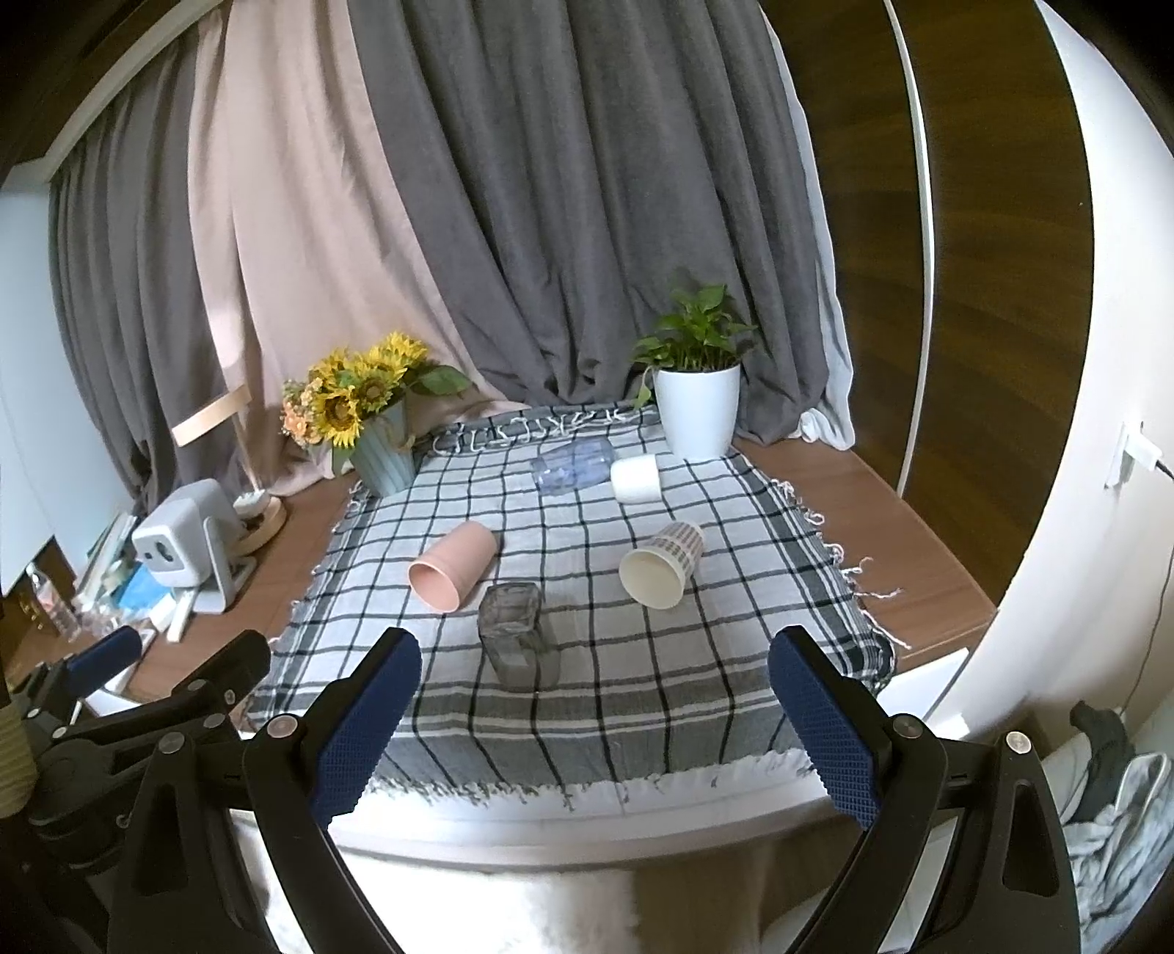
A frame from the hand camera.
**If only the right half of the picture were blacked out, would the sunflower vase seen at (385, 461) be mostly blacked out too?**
no

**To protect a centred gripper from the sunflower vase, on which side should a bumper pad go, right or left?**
left

